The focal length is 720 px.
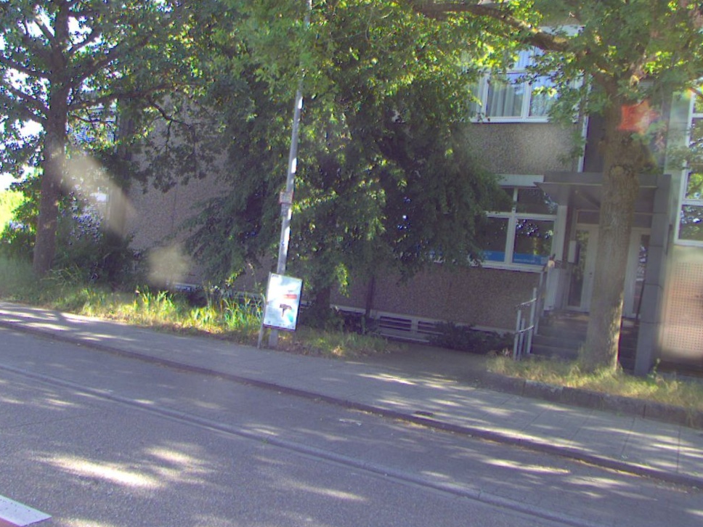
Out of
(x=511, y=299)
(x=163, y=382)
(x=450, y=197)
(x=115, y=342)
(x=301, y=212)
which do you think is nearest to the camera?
(x=163, y=382)

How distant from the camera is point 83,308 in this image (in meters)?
13.8

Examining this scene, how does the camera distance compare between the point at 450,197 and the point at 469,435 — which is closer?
the point at 469,435

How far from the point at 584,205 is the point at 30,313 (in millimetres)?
13294

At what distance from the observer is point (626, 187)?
434 inches

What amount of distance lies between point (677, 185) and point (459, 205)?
19.8 feet

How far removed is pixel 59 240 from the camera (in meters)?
17.5

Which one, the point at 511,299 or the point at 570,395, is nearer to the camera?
the point at 570,395

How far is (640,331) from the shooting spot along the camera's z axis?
647 inches

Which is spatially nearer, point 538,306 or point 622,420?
point 622,420

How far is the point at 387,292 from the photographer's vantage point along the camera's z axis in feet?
68.4

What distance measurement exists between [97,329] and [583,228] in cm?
1295

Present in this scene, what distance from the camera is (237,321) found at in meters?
12.8

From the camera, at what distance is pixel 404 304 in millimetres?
20613

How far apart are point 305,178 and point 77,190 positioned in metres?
11.5

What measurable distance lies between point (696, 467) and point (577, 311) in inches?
470

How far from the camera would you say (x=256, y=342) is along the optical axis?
484 inches

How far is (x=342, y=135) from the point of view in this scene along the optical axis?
46.9 feet

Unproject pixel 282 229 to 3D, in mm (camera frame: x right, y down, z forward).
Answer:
(-1198, -573, 12351)

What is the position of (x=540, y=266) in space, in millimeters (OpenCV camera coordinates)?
(4819, 78, 19467)

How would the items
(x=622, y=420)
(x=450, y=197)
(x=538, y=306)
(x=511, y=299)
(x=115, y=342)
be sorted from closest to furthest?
1. (x=622, y=420)
2. (x=115, y=342)
3. (x=450, y=197)
4. (x=538, y=306)
5. (x=511, y=299)

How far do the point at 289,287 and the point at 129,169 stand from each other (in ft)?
33.4

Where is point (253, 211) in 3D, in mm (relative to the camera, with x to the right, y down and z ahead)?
(-2046, -1037, 14747)
